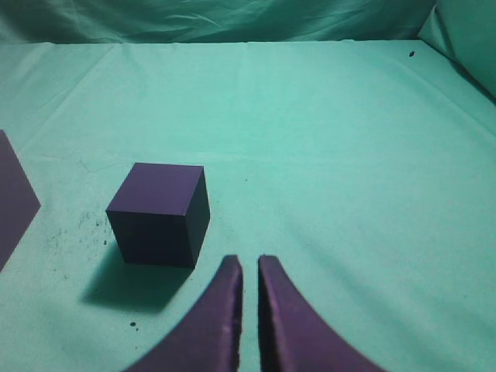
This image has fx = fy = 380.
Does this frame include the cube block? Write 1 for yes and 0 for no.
1
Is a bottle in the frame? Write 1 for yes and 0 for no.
0
